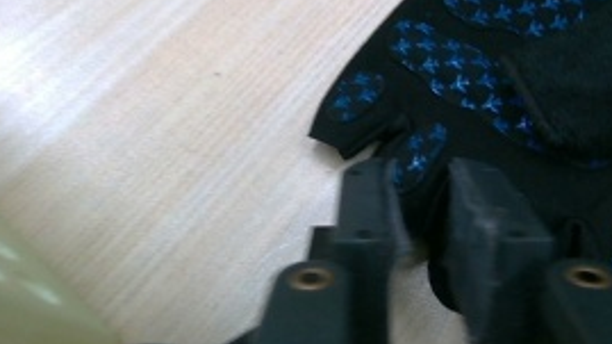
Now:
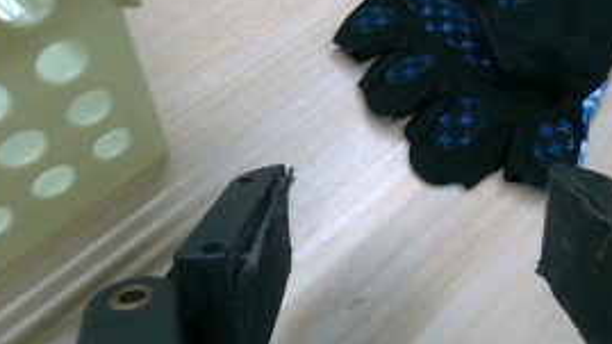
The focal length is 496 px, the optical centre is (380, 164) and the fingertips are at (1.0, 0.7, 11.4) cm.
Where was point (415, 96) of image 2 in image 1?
[433, 203]
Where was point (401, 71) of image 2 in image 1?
[407, 166]
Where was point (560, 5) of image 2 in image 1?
out of view
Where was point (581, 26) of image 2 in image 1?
out of view
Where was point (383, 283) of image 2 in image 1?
out of view
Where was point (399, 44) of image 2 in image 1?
[396, 123]
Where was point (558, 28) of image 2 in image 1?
out of view
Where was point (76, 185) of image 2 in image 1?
out of view
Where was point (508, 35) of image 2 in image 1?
[550, 87]
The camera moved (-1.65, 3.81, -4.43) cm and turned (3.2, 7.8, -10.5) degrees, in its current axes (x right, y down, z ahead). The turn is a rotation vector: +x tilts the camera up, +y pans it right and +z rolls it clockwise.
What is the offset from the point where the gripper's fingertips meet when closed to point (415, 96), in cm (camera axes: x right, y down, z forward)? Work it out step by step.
Same point in image 1: (433, 203)
Lens distortion: small
With the camera's turn undone = (433, 203) rotated by (-3.2, -7.8, 10.5) degrees = (355, 234)
Disparity in y = 234 - 96 = 138 px
Pixels from centre = 234 - 164 = 70 px
Depth = (focal length * move down - pixels from centre * move ahead) / disparity = (496 * 3.81 - 70 * (-4.43)) / 138 = (1889.76 - (-310.1)) / 138 = 2199.86 / 138 = 15.9 cm
Right of the camera = (x - centre x) * depth / focal length = (415 - 380) * 15.9 / 496 = 1.1 cm
Down from the camera = (y - centre y) * depth / focal length = (96 - 164) * 15.9 / 496 = -2.2 cm
From the fingertips = (right, down, depth) - fingertips = (1.1, -2.2, 15.9) - (1.0, 0.7, 11.4) = (0.1, -2.9, 4.5) cm
Between the fingers? no
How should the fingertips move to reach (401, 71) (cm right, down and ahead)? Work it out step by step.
Same point in image 1: (407, 166)
Lens distortion: small
With the camera's turn undone = (407, 166) rotated by (-3.2, -7.8, 10.5) degrees = (336, 192)
Disparity in y = 192 - 71 = 121 px
Pixels from centre = 192 - 164 = 28 px
Depth = (focal length * move down - pixels from centre * move ahead) / disparity = (496 * 3.81 - 28 * (-4.43)) / 121 = (1889.76 - (-124.04)) / 121 = 2013.8 / 121 = 16.6 cm
Right of the camera = (x - centre x) * depth / focal length = (401 - 380) * 16.6 / 496 = 0.7 cm
Down from the camera = (y - centre y) * depth / focal length = (71 - 164) * 16.6 / 496 = -3.1 cm
From the fingertips = (right, down, depth) - fingertips = (0.7, -3.1, 16.6) - (1.0, 0.7, 11.4) = (-0.3, -3.8, 5.2) cm
Between the fingers? no
